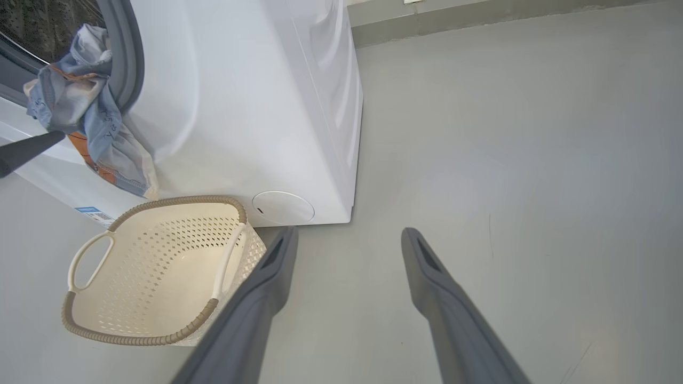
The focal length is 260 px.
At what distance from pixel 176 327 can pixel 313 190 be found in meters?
0.342

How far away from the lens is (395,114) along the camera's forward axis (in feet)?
2.148

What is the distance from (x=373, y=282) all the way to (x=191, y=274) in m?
0.370

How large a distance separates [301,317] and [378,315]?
0.121m

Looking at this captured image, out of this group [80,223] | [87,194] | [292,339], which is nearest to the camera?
[292,339]

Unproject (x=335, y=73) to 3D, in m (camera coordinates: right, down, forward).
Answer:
(-0.007, -0.184, 0.408)

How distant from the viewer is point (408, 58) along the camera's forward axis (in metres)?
0.804

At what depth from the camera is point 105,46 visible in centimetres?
29.3

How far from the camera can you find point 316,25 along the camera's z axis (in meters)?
0.326

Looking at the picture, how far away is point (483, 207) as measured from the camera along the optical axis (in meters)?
0.442

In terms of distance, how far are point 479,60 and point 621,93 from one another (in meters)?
0.318

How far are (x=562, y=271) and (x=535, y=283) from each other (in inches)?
1.61

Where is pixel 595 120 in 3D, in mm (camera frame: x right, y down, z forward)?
(494, -138, 487)

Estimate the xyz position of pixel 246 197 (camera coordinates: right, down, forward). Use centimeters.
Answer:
(-15.9, 1.1, 44.3)

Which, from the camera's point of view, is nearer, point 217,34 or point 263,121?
point 217,34

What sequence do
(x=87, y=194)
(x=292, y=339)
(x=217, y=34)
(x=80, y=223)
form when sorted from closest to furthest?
(x=217, y=34) → (x=292, y=339) → (x=87, y=194) → (x=80, y=223)

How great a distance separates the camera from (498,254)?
0.389 m

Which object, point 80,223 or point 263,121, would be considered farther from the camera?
point 80,223

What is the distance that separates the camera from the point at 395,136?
1.983ft

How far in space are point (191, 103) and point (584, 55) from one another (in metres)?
0.861

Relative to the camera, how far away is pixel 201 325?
30.6 cm

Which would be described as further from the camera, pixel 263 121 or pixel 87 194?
pixel 87 194

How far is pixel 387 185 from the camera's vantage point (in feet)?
1.724
